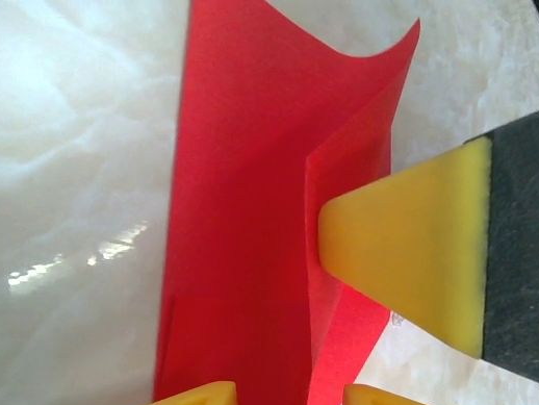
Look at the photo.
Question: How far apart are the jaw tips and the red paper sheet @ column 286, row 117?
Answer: It measures 87 millimetres.

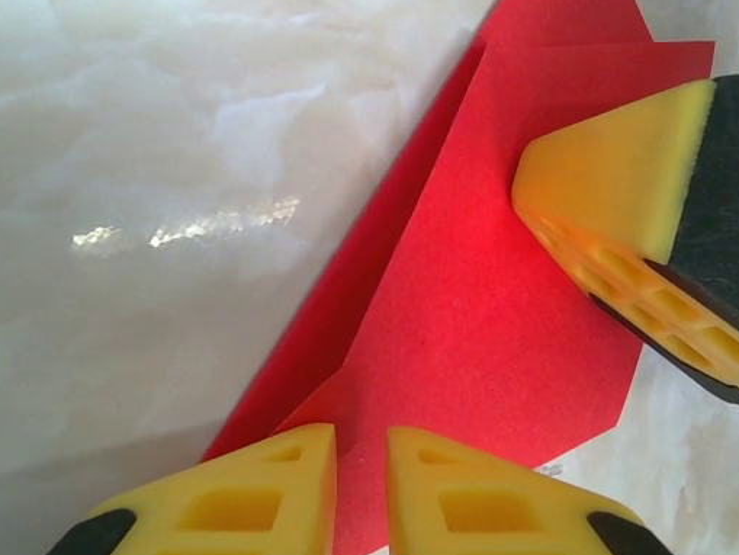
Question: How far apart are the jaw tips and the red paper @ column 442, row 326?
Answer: It measures 33 millimetres.

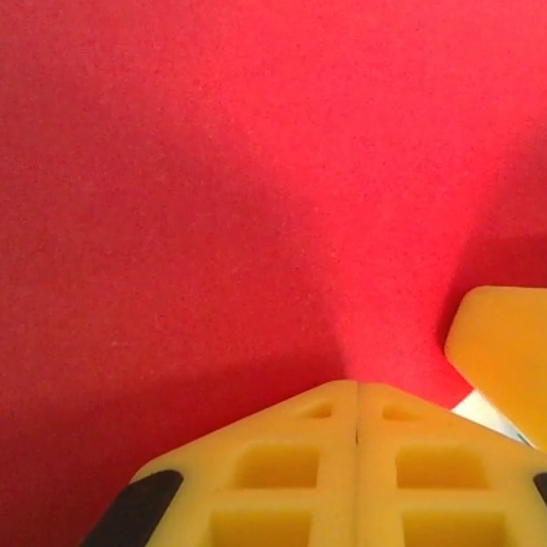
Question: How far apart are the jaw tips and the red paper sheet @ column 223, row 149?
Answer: It measures 49 millimetres.

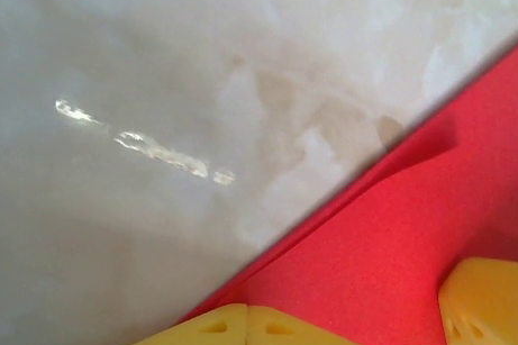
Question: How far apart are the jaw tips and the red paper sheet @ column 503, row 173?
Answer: It measures 98 millimetres.

